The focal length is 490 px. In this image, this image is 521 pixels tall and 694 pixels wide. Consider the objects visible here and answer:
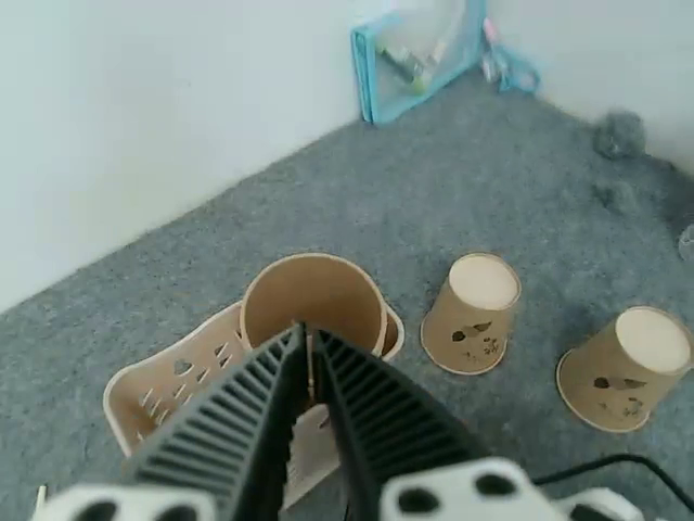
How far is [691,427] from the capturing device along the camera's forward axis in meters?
0.423

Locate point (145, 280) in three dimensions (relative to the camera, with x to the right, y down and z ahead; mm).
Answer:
(-211, 28, 547)

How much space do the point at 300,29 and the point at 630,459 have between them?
21.61 inches

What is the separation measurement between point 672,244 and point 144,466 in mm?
635

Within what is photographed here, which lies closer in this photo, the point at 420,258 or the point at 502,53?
the point at 420,258

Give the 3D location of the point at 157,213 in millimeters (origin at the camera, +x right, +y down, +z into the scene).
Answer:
(-219, -51, 606)

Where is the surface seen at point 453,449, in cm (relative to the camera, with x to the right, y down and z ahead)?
(2.0, 3.3, 8.5)

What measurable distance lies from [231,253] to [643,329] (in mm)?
406

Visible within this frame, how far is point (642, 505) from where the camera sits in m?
0.385

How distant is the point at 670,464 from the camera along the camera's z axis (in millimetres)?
407

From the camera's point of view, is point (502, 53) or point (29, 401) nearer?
point (29, 401)

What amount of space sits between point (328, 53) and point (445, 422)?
0.614 metres

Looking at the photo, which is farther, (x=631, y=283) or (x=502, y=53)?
(x=502, y=53)

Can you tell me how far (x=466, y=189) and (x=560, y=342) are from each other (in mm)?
221

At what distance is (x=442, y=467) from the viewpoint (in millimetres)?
82

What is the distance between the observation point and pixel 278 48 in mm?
580

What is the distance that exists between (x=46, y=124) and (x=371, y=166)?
36.7cm

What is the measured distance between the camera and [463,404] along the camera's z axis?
448 millimetres

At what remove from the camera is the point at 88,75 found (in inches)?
18.21

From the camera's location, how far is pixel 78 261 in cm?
57.5

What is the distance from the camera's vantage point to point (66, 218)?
0.534 m
